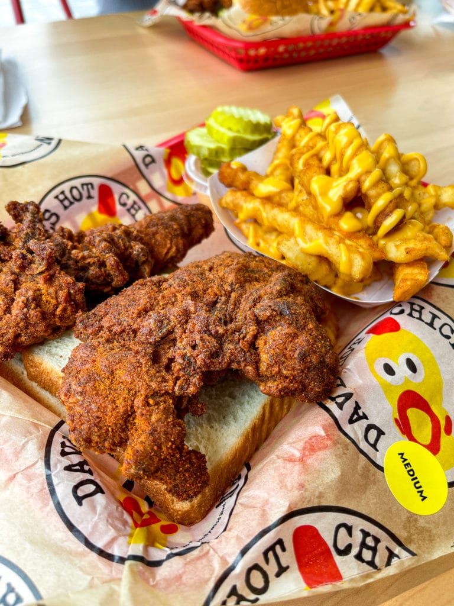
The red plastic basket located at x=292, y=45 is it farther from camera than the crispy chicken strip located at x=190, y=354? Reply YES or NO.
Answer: YES
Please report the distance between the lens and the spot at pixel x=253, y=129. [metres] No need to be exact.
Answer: It's 0.48 m away.
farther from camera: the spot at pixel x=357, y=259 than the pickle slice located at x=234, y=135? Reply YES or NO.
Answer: NO
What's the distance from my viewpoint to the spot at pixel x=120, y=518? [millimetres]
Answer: It's roughly 289 mm from the lens.
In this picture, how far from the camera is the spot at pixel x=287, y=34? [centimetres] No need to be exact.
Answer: It's about 62 cm away.
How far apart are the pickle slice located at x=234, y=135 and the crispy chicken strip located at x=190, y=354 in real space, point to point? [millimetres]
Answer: roughly 231 mm
